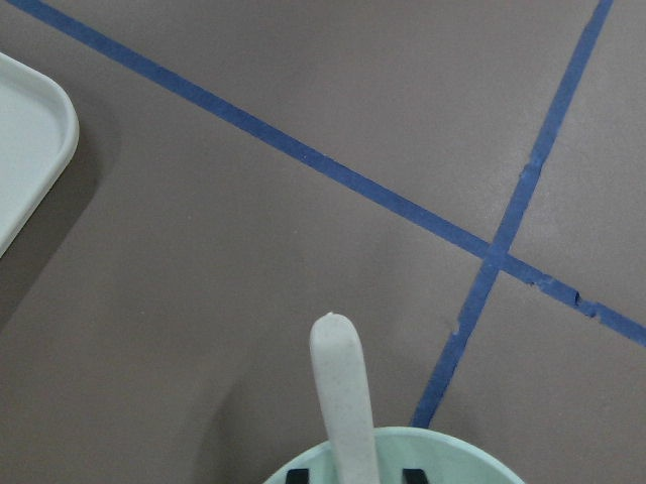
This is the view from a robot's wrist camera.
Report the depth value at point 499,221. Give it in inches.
Somewhere near 9.9 inches.
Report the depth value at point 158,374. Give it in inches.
Somewhere near 8.6 inches.
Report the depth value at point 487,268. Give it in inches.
Somewhere near 9.7 inches.
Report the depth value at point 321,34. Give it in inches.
Somewhere near 10.6 inches.
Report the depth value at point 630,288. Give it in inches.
Somewhere near 9.8 inches.
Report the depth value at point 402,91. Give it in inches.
Somewhere near 10.4 inches.
